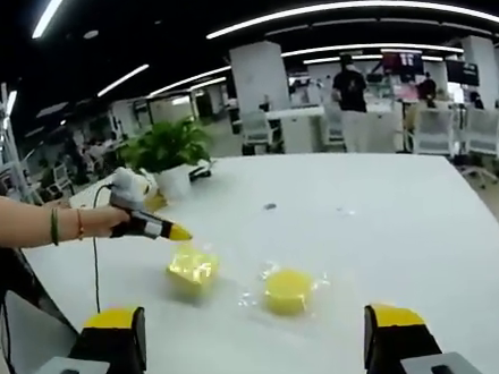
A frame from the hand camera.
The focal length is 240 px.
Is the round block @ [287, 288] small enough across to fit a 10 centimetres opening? yes
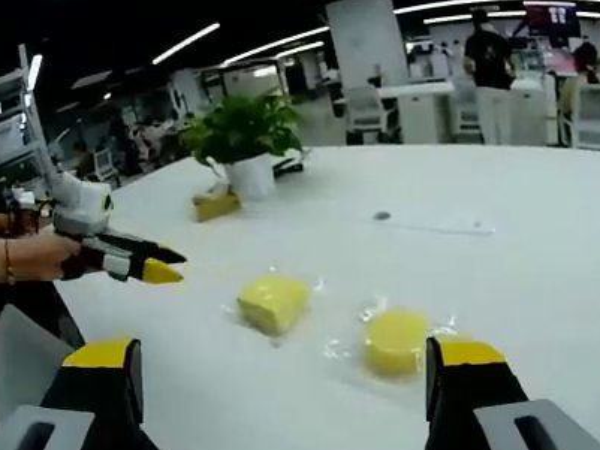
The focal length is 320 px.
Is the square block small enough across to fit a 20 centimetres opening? yes
